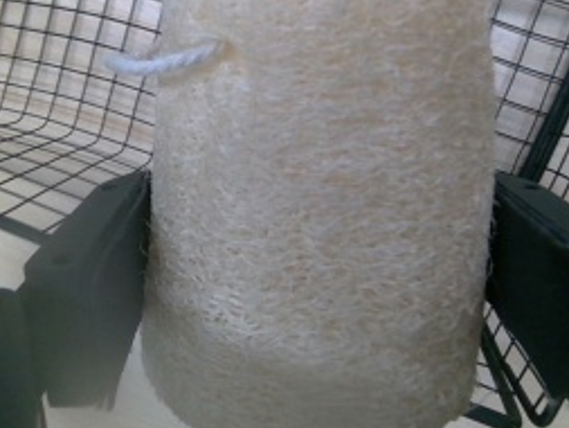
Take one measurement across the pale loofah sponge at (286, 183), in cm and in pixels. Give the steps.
True span ≈ 5.3 cm
Edges: (151, 183), (493, 183)
Span in the image = 493 - 151 = 342 px
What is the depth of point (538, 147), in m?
0.186
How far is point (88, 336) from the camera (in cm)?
6.6
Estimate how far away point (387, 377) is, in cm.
7.2
